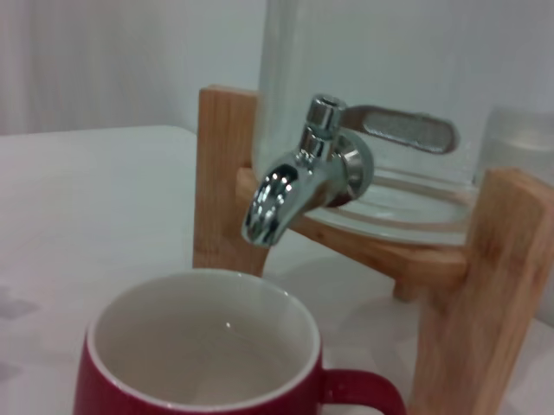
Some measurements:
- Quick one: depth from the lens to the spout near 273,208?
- 19.3 cm
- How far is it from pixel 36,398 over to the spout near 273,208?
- 16.9 cm
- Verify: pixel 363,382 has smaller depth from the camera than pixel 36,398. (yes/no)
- Yes
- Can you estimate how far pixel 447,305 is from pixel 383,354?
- 10.2 cm
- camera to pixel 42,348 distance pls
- 29.9 cm
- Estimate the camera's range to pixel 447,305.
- 23.6 cm
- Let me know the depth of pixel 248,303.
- 21.4 cm
